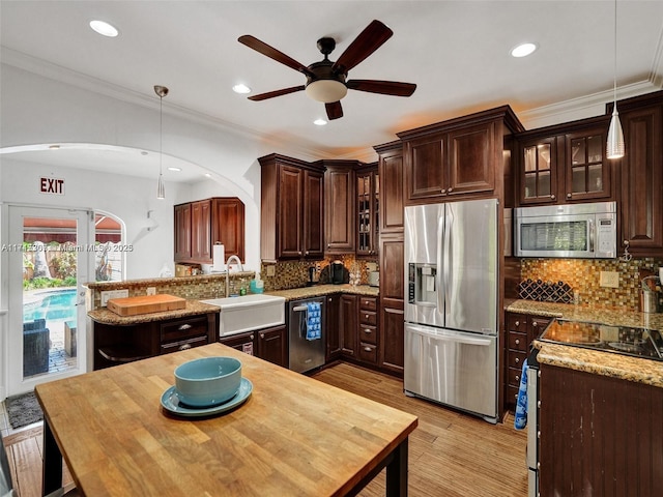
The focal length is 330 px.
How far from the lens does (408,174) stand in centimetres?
328

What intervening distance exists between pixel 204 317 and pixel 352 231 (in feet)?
7.18

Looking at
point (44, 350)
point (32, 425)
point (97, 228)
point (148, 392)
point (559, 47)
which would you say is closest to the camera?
point (148, 392)

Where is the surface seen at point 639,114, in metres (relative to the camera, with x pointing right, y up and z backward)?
(2.39, 1.04, -2.55)

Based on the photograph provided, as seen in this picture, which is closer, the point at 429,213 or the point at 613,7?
the point at 613,7

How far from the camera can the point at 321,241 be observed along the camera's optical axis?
430cm

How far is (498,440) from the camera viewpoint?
254 cm

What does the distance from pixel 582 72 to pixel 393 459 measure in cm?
305

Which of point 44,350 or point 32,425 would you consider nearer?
point 32,425

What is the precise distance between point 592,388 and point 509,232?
1.70 m

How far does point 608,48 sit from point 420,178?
1.55 m

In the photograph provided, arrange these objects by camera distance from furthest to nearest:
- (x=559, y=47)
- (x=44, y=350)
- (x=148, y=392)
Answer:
(x=44, y=350) → (x=559, y=47) → (x=148, y=392)

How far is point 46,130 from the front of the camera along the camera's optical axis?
2.46m

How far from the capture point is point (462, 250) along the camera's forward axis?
2.88 m

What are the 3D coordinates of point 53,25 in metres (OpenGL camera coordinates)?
(-1.68, 1.35, -2.00)

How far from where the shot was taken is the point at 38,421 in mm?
3004

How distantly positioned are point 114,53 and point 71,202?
3.15 m

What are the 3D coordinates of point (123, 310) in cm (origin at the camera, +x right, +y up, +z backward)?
(-162, -48, -257)

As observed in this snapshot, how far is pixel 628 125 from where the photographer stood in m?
2.61

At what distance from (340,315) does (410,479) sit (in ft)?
7.12

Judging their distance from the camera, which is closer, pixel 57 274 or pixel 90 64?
pixel 90 64

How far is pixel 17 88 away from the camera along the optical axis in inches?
92.0

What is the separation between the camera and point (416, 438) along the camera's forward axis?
8.45 feet
